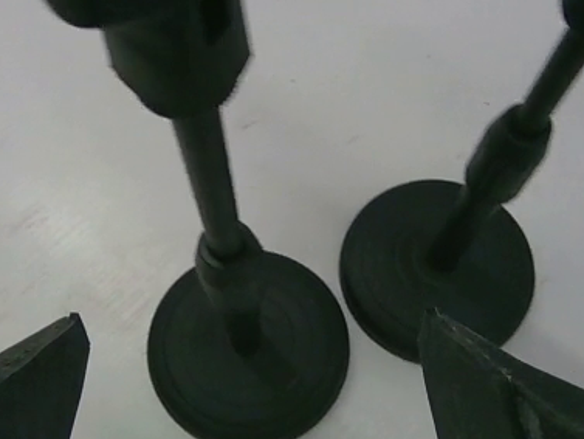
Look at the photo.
closer one? point (397,365) / point (268,27)
Format: JSON
Answer: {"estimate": "point (397,365)"}
how far away is point (372,124) from the camera in this shot
(Unit: centimeters) Round it. Format: JSON
Answer: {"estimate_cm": 40}
what depth is point (431,371) at
(Unit: centimeters) Round it. Format: JSON
Answer: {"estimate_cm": 14}
